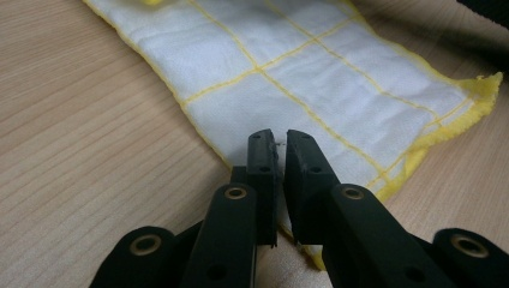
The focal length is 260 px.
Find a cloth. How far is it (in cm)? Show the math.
Location: (281, 65)
Edge pixels: (134, 48), (471, 124)
Size in pixels = sqrt((471 - 134)**2 + (124 - 48)**2) = 345 px
Physical size ~ 18.4 cm
Depth = focal length * physical size / size in pixels = 260 * 18.4 / 345 = 13.9 cm
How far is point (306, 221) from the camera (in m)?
0.08
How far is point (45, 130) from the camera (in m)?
0.11
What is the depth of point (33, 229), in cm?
9.3
